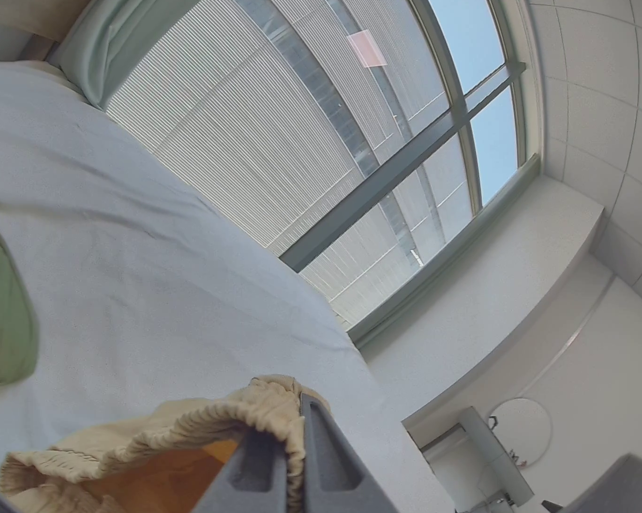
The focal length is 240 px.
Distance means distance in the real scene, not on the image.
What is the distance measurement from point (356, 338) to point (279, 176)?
147.7cm

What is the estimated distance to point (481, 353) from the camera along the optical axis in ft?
5.328

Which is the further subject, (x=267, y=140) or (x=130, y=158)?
(x=267, y=140)

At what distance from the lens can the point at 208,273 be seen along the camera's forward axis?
0.540 m

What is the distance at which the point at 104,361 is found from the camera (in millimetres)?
183

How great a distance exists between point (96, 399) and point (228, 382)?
0.681 feet

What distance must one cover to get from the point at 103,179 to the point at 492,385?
2.966 meters

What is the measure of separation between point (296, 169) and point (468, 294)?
1687mm

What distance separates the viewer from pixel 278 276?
3.488ft

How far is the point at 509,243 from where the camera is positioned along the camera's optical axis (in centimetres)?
189.5

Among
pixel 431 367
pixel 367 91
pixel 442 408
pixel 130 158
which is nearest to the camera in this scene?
pixel 130 158

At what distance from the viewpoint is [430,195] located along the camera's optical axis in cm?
173.7

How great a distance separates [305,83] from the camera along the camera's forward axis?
3.413 feet

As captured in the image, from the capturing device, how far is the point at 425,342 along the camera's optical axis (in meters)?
1.863

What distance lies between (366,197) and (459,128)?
86.9 cm

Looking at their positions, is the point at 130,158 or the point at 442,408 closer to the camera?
the point at 130,158

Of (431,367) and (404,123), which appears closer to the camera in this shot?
(404,123)

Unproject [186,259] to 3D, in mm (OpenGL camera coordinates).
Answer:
(-304, -3, -499)

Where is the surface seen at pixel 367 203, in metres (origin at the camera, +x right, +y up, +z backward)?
(0.285, 0.320, -1.463)

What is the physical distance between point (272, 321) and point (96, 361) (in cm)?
50.2

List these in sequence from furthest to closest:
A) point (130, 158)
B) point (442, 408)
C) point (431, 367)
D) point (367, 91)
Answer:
1. point (442, 408)
2. point (431, 367)
3. point (367, 91)
4. point (130, 158)

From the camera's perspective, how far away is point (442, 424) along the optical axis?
6.269 feet

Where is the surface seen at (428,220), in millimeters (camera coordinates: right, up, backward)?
(848, 290, -1858)
